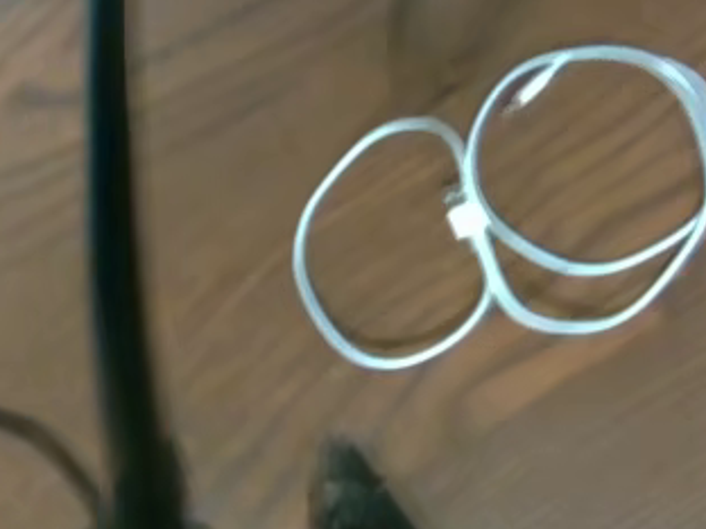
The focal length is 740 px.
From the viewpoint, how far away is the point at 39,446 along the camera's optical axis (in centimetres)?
35.9

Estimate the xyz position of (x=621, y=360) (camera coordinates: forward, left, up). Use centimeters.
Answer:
(34.7, -11.6, -4.2)

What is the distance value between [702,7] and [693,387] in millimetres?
178

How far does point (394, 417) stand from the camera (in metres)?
0.35

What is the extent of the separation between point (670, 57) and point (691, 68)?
0.034 feet

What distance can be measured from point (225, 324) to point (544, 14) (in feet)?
0.72

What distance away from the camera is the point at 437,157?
14.56 inches

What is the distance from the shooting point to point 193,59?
392 mm

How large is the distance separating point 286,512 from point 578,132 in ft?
0.74

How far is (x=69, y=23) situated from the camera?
403 millimetres

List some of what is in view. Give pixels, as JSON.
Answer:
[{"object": "white cable", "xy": [512, 213]}, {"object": "blurred black cable", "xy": [112, 181]}]

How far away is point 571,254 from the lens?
14.04 inches

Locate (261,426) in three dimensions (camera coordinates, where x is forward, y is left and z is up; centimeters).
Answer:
(35.4, 4.5, -7.8)

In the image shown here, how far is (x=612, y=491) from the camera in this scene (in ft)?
1.11

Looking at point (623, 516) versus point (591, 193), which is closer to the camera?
point (623, 516)

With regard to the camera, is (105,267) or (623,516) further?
(105,267)

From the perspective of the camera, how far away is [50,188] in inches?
15.16
